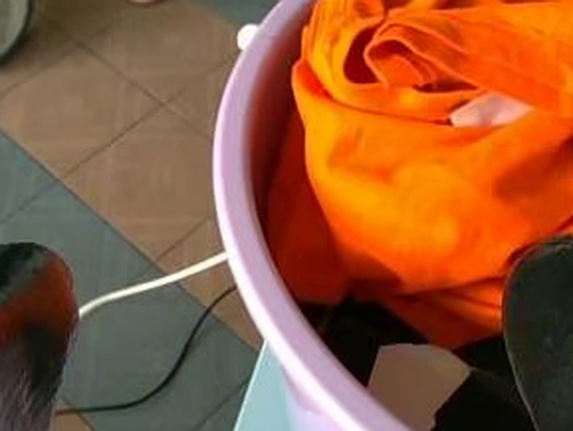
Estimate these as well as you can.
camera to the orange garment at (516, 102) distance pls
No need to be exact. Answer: 11 in
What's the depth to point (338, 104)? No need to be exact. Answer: 12 in
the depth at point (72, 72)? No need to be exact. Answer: 44 in
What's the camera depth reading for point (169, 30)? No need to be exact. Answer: 45 in
